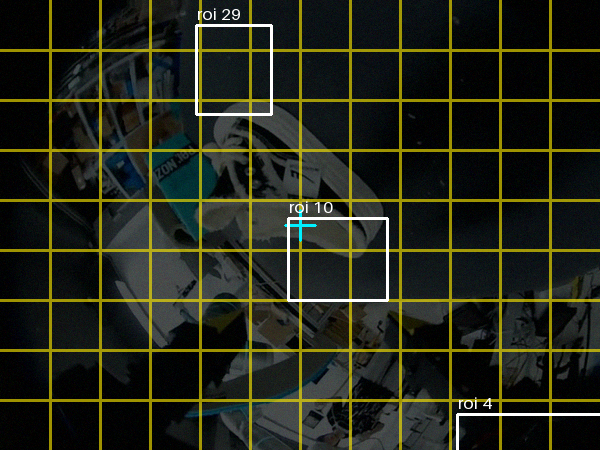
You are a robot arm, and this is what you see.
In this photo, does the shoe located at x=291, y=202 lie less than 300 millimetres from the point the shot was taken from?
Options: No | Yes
Yes

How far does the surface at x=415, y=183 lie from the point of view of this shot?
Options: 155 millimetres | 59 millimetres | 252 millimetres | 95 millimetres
155 millimetres

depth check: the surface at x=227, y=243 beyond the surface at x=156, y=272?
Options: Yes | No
No

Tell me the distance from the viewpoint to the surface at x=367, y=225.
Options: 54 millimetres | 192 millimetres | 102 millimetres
192 millimetres

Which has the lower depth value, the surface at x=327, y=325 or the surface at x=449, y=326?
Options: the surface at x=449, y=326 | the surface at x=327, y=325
the surface at x=449, y=326

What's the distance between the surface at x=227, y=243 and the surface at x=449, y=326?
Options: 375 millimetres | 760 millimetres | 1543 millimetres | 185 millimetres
1543 millimetres

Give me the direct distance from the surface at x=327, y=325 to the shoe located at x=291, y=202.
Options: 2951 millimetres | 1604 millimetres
2951 millimetres

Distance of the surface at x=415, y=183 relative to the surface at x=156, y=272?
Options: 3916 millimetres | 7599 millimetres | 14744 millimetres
3916 millimetres

